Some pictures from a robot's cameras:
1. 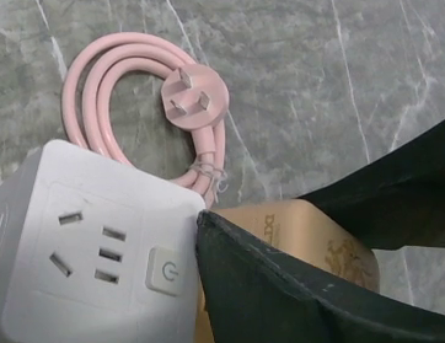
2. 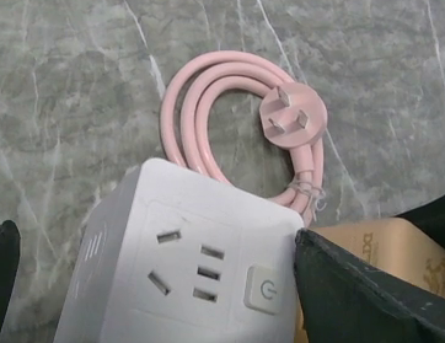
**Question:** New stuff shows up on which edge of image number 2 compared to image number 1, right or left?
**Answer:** left

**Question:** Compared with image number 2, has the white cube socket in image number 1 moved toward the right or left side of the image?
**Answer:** left

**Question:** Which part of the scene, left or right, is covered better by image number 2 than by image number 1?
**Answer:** left

